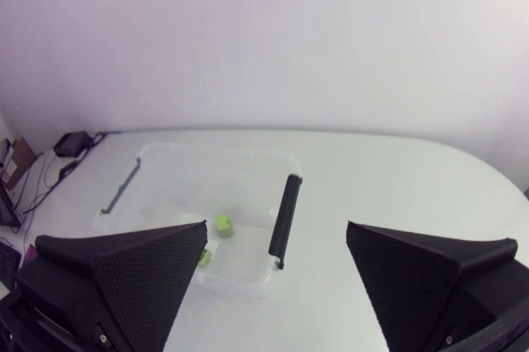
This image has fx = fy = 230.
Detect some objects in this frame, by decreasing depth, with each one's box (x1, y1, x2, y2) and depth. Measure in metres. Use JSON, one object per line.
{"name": "clear plastic container", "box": [93, 143, 301, 297], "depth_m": 0.415}
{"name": "green block", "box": [216, 215, 233, 238], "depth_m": 0.405}

